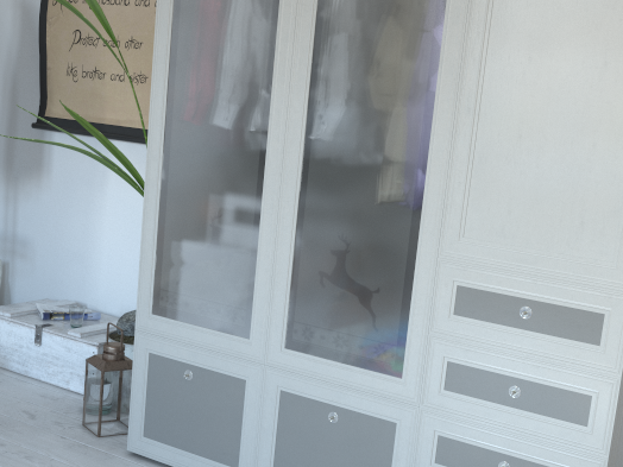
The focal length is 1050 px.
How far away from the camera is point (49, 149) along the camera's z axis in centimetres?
432

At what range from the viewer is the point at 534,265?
244cm

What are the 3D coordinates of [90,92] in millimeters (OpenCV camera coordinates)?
(-866, -554, 4144)

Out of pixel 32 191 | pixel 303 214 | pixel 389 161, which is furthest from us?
pixel 303 214

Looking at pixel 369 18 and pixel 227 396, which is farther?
pixel 369 18

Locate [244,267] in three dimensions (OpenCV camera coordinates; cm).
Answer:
(-36, 18, 559)

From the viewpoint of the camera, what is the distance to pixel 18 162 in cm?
443

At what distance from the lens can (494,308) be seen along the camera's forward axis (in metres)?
2.51

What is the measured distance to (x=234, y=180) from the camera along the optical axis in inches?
216

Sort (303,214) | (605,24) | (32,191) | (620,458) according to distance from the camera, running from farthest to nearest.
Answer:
(303,214), (32,191), (620,458), (605,24)

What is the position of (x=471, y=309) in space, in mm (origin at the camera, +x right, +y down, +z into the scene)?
(383, 183, 2539)

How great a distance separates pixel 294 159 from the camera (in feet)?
9.13

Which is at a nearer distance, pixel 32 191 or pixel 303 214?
pixel 32 191

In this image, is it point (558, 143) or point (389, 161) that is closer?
point (558, 143)

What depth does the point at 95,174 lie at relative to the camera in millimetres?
4191

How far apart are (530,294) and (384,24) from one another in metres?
3.10

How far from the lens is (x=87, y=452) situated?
3.17m

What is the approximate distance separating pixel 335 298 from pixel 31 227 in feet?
5.09

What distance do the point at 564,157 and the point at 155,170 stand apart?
3.96 ft

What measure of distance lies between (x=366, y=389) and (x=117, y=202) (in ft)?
5.83

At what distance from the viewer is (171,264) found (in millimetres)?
5523

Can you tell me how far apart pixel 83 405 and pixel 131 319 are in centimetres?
37

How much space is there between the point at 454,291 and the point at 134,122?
73.6 inches
